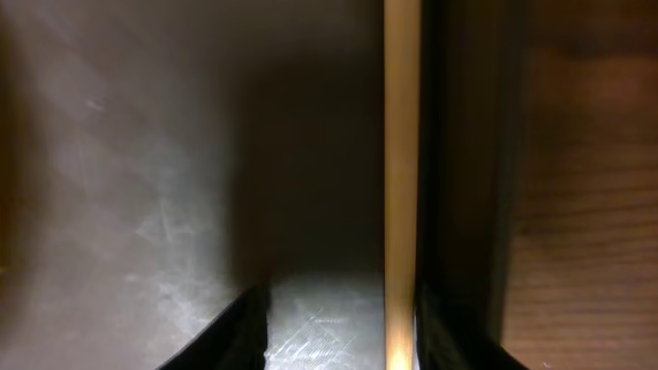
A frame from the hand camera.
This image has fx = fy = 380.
Operator: Length of the straight line joining the surface at (478,335) and the surface at (311,342)?
Robot: 51 millimetres
Operator: More than 61 millimetres between the camera and the surface at (311,342)? Yes or no?
Robot: yes
Operator: how far apart the surface at (577,357) and the surface at (454,38)
Robot: 99 millimetres
Operator: Give me the range from the camera to the surface at (454,38).
Robot: 87 millimetres
Operator: Give the depth of the surface at (349,80) relative to the camera.
Robot: 88 millimetres
